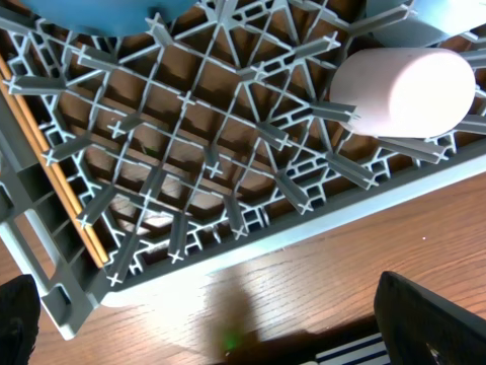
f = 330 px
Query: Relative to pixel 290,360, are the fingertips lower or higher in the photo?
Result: Higher
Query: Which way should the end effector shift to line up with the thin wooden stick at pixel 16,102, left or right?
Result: Left
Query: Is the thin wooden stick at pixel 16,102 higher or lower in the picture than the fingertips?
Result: Higher
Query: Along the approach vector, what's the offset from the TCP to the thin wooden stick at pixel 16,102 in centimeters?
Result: 21.7 centimetres
